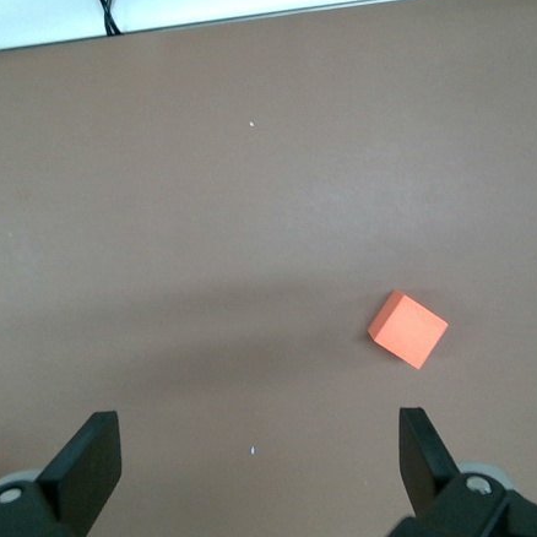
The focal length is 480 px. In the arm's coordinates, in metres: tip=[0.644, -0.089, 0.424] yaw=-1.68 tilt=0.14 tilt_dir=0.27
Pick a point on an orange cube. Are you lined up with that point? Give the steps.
Orange cube: pixel (406, 329)
Where the gripper would land: (297, 297)
Offset right in the image ≈ 0.122 m
Offset up in the image ≈ -0.031 m
Image right, in the arm's axes = (cos(yaw), sin(yaw)) = (cos(-1.68), sin(-1.68)) = (-0.109, -0.994)
Image up, in the arm's axes = (-sin(yaw), cos(yaw)) = (0.994, -0.109)
Move = offset right × image right + offset up × image up = 0.122 × (-0.109, -0.994) + (-0.031) × (0.994, -0.109) = (-0.044, -0.118) m
Goal = tip + move = (0.644, -0.089) + (-0.044, -0.118) = (0.600, -0.207) m
Distance to move = √((-0.044)² + (-0.118)²) = 0.126 m
Lined up (within 0.02 m)? 0.126 ≥ 0.02, so no
